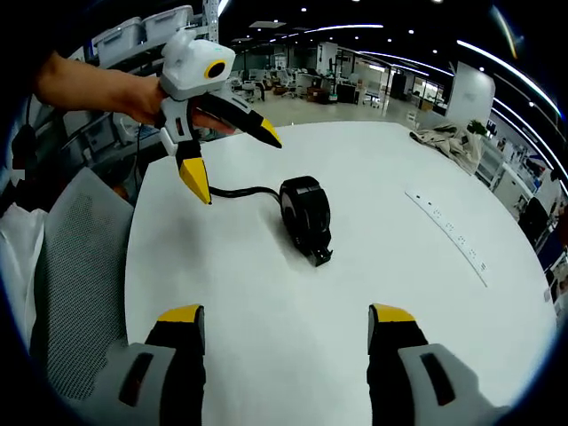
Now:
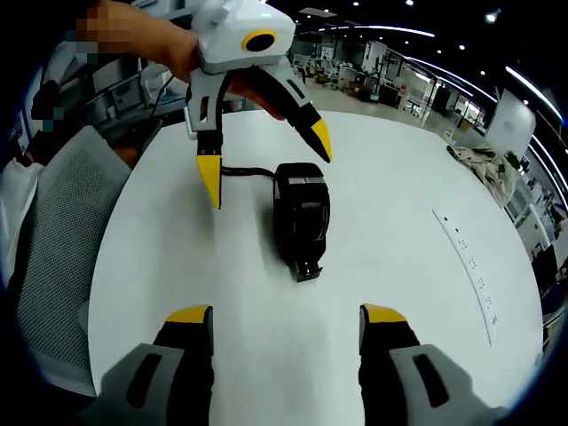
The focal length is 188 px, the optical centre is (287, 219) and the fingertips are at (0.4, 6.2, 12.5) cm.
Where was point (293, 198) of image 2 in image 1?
[302, 203]
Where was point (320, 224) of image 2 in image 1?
[324, 219]
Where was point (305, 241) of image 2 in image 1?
[316, 234]
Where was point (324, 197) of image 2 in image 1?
[324, 199]
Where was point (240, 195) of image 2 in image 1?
[247, 211]
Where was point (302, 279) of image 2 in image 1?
[319, 263]
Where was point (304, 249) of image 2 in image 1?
[316, 240]
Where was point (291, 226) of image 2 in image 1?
[306, 223]
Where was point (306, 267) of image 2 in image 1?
[320, 253]
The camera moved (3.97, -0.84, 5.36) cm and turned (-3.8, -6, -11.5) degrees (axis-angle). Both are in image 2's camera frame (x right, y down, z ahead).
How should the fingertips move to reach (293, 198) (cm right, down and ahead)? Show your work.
In image 1: (302, 203)
Lens distortion: small
With the camera's turn undone = (302, 203) rotated by (3.8, 6, 11.5) degrees = (326, 195)
Disparity in x = 326 − 293 = 33 px
Pixels from centre = 326 − 287 = 39 px
Depth = (focal length × move right − pixels from centre × move ahead) ÷ disparity = (188 × 3.97 − 39 × 5.36) ÷ 33 = (746.36 − 209.04) ÷ 33 = 537.32 ÷ 33 = 16.3 cm
Right of the camera = (x − centre x) × depth ÷ focal length = (293 − 287) × 16.3 ÷ 188 = 0.5 cm
Down from the camera = (y − centre y) × depth ÷ focal length = (198 − 219) × 16.3 ÷ 188 = -1.8 cm
Offset = (right, down, depth) − fingertips = (0.5, -1.8, 16.3) − (0.4, 6.2, 12.5) = (0.1, -8.0, 3.8) cm
Between the fingers? no
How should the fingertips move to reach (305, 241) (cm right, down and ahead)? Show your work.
In image 1: (316, 234)
Lens distortion: small
With the camera's turn undone = (316, 234) rotated by (3.8, 6, 11.5) degrees = (334, 229)
Disparity in x = 334 − 305 = 29 px
Pixels from centre = 334 − 287 = 47 px
Depth = (focal length × move right − pixels from centre × move ahead) ÷ disparity = (188 × 3.97 − 47 × 5.36) ÷ 29 = (746.36 − 251.92) ÷ 29 = 494.44 ÷ 29 = 17.0 cm
Right of the camera = (x − centre x) × depth ÷ focal length = (305 − 287) × 17.0 ÷ 188 = 1.6 cm
Down from the camera = (y − centre y) × depth ÷ focal length = (241 − 219) × 17.0 ÷ 188 = 2.0 cm
Offset = (right, down, depth) − fingertips = (1.6, 2.0, 17.0) − (0.4, 6.2, 12.5) = (1.2, -4.2, 4.5) cm
Between the fingers? no
